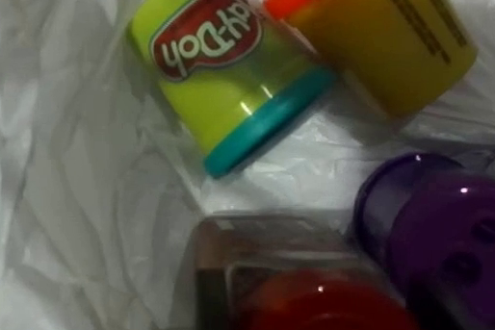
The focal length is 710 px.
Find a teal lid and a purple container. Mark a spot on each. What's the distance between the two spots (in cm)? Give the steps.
Teal lid: pixel (290, 101), depth ≈ 20.4 cm
Purple container: pixel (448, 221), depth ≈ 20.0 cm
Difference in the image plane ≈ 5.6 cm
Depth difference = 20.4 − 20.0 = 0.4 cm
Total distance = √(difference in the image plane² + depth difference²) = √(5.6² + 0.4²) = 5.6 cm
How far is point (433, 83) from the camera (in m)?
0.21
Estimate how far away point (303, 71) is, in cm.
20.9
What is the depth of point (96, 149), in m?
0.23
